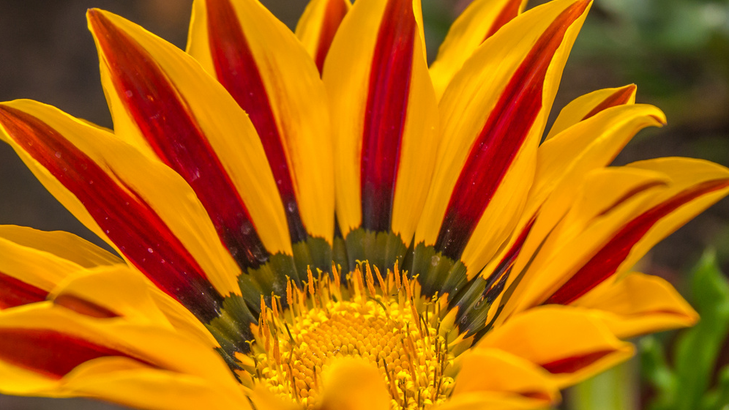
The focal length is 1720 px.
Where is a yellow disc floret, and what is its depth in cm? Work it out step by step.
Position in the image: (358, 333)
Edge pixels: (255, 328), (448, 347)
Size in the image = √((448 − 255)² + (347 − 328)²) = 194 px
True size ≈ 2.1 cm
Distance = focal length × true size / size in the image = 1720 × 2.1 / 194 = 18.6 cm
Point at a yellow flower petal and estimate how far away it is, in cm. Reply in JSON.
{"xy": [104, 362], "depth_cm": 15.1}
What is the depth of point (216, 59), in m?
0.179
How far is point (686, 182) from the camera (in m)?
0.161
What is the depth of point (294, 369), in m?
0.186
